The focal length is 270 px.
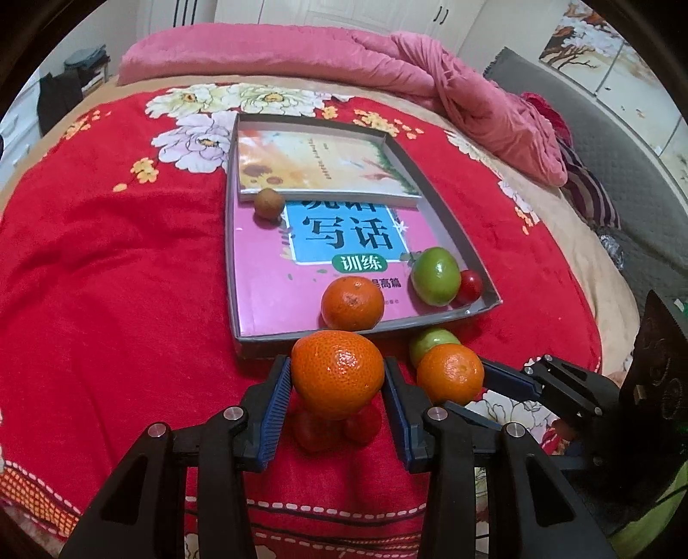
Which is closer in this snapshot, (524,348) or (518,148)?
(524,348)

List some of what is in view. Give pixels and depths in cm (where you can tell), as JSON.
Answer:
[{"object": "green fruit", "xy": [435, 275], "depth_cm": 19.9}, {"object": "red blanket", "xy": [108, 280]}, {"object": "tray", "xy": [275, 342], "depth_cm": 13.8}, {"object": "slick book cover", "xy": [301, 275], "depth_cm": 19.9}, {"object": "small brown fruit", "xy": [269, 204], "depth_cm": 20.3}, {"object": "cherry tomato", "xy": [470, 286], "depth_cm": 21.5}]

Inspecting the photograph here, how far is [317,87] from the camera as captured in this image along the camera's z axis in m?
0.48

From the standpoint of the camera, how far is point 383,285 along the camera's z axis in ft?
0.71

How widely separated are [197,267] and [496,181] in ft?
1.68

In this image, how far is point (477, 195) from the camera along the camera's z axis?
35.8 centimetres

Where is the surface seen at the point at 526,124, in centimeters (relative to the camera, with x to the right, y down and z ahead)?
(52.2, -47.3, 48.2)

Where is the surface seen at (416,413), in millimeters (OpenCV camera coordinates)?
(25, 39, 77)

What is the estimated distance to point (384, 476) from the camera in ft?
0.48

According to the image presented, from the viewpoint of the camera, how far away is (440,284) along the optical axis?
197mm

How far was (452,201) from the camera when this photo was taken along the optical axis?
0.33m

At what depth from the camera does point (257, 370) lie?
0.16 metres

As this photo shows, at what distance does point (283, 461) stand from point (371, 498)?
0.212 feet

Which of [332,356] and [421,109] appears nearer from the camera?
[332,356]

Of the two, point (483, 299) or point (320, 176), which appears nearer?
point (483, 299)

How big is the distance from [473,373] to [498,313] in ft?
0.50

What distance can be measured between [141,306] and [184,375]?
0.06 meters

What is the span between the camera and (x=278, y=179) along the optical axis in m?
0.23
